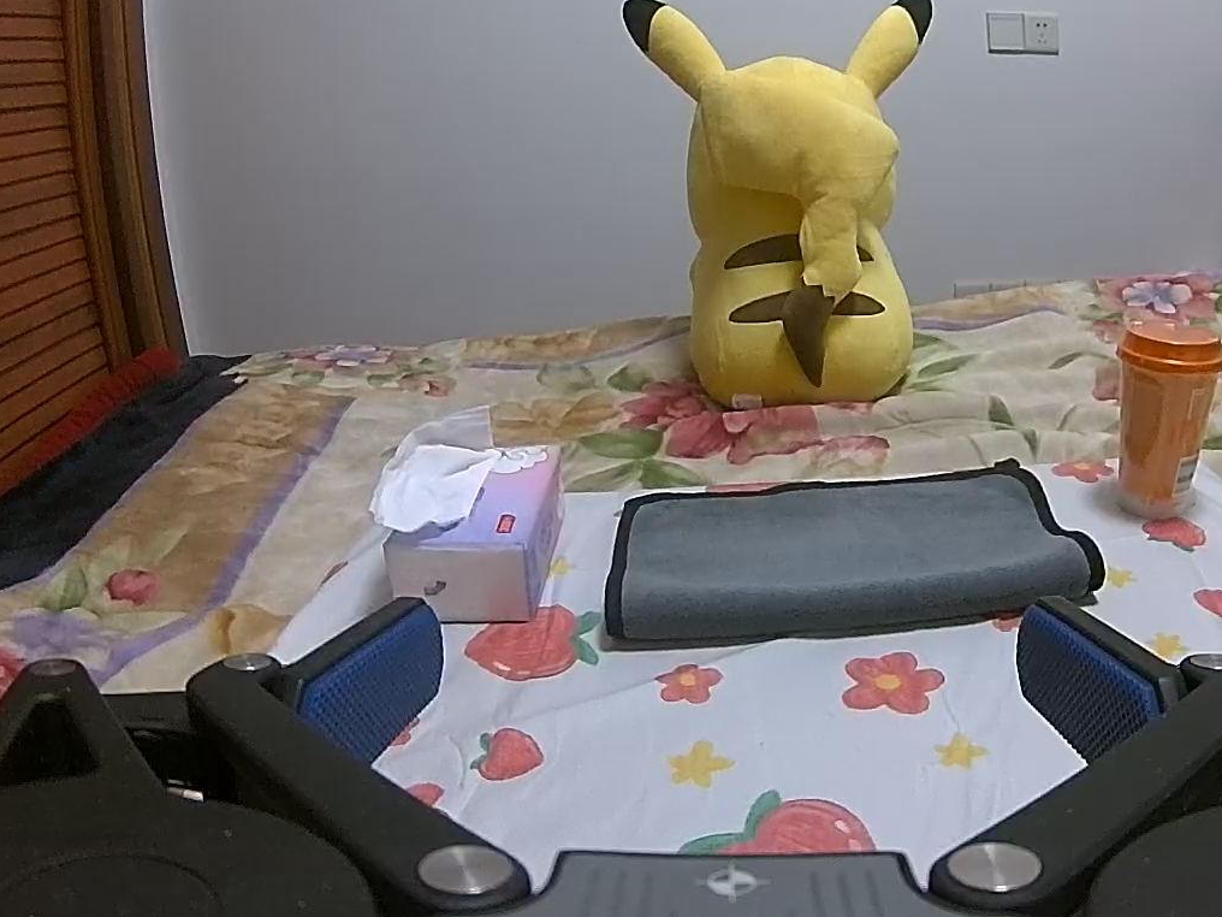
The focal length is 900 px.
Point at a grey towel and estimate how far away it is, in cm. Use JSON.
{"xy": [843, 560], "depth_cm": 56.2}
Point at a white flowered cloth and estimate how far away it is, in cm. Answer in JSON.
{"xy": [825, 722], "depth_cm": 43.3}
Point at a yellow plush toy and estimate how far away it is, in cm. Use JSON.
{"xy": [801, 277], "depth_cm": 87.1}
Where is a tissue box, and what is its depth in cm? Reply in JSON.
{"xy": [476, 530], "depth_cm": 52.3}
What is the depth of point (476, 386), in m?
1.027
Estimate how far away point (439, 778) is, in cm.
39.2
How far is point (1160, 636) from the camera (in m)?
0.477
